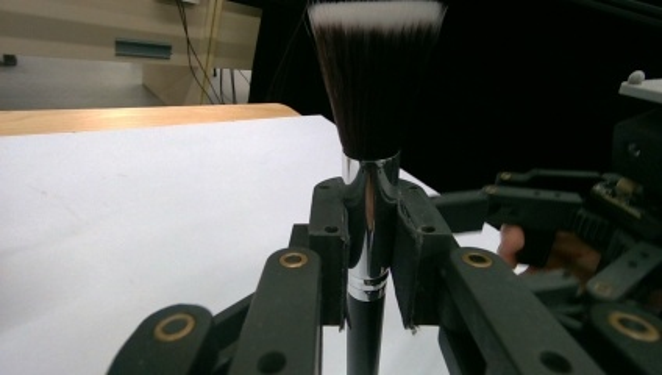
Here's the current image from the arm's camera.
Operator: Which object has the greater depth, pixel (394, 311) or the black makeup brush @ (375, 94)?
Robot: Pixel (394, 311) is more distant.
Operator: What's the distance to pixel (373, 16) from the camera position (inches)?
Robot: About 2.5 inches.
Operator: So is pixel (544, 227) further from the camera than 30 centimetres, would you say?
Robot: no
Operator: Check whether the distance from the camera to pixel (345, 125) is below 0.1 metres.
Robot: yes
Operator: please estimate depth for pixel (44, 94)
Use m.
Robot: 1.528 metres.
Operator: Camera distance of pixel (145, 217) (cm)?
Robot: Somewhere near 29.4 centimetres.
